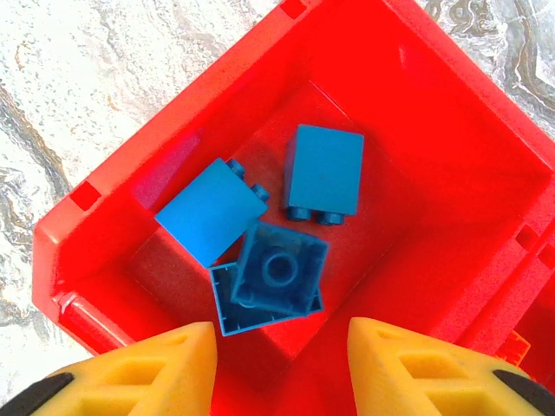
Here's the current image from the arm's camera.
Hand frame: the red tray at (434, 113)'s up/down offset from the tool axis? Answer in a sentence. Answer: The tool-frame vertical offset from the gripper line to the red tray at (434, 113) comes out to 4.9 cm up.
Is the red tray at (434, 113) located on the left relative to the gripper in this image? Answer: no
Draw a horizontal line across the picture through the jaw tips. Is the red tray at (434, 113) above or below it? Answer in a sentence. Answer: The red tray at (434, 113) appears above the jaw tips in the picture.
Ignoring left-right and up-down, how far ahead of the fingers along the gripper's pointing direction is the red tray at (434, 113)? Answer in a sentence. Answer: Ignoring sideways offset, the red tray at (434, 113) is ahead of the fingertips along the approach axis by 7.0 cm.
